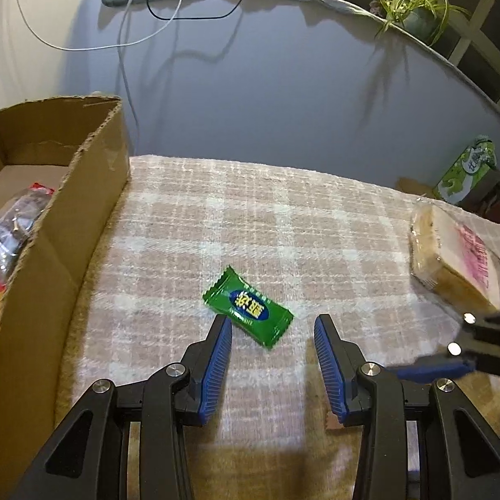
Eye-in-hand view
Tell me how far into the scene the green packet sits, measured from the camera. Answer in meters. A rough figure will do. Just the number. Answer: 0.13
Give your best guess for how wide the green packet is. Answer in meters. A rough figure will do. Just the number. Answer: 0.02
Estimate the physical length of the green packet from the picture. Answer in meters. A rough figure will do. Just the number. Answer: 0.05
